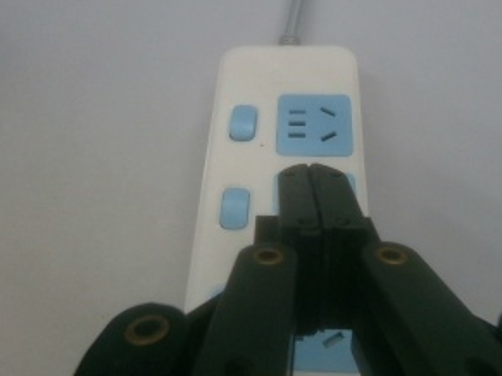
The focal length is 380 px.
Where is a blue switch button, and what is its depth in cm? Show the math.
Position in the image: (237, 195)
Opposite edges: (234, 188), (234, 228)
Span in pixels = 228 − 188 = 40 px
Real span ≈ 1.7 cm
Distance = focal length × real span ÷ span in pixels = 380 × 1.7 ÷ 40 = 16.1 cm
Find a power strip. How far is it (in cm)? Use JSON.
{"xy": [287, 119], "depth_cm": 17.5}
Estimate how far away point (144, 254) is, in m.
0.180
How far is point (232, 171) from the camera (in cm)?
16.4
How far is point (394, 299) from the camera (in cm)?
6.1
